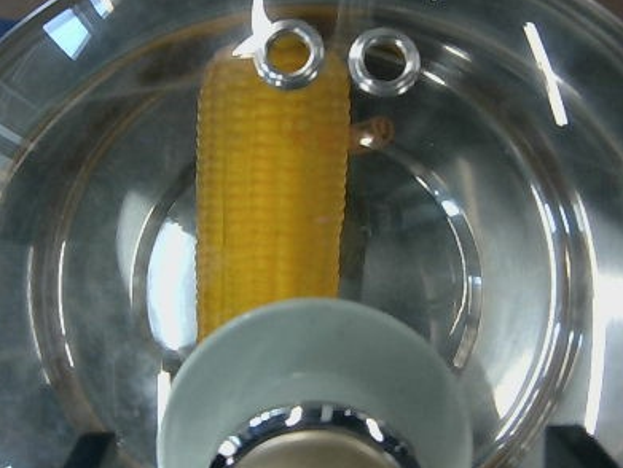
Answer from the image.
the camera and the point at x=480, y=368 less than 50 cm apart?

yes

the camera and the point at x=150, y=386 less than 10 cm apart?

no

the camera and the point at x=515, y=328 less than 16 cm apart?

no

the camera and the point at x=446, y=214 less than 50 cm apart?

yes

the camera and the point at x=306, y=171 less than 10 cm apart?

no

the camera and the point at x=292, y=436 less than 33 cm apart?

yes

